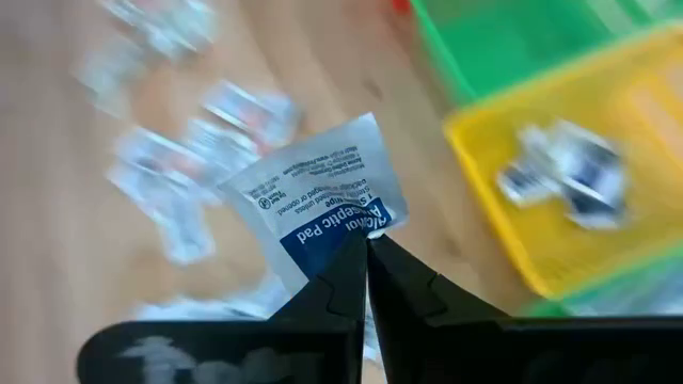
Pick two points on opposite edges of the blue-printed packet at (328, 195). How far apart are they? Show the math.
Real span ≈ 5.0 cm
Endpoints: (257, 237), (388, 161)
Span in pixels = √((388 − 257)² + (237 − 161)²) = 151 px
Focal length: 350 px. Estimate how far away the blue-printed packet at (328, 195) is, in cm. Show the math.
Distance = focal length × real span ÷ span in pixels = 350 × 5.0 ÷ 151 = 11.6 cm
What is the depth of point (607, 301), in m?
0.213
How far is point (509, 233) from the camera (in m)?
0.202
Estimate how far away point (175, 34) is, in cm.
33.9
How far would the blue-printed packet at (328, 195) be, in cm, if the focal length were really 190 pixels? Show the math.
Distance = focal length × real span ÷ span in pixels = 190 × 5.0 ÷ 151 = 6.3 cm
